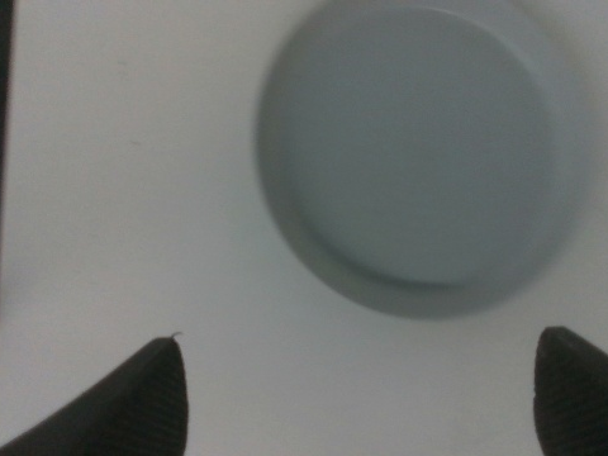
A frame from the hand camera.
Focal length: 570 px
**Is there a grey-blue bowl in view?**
Yes.

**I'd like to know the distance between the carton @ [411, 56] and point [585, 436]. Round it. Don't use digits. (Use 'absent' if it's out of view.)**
absent

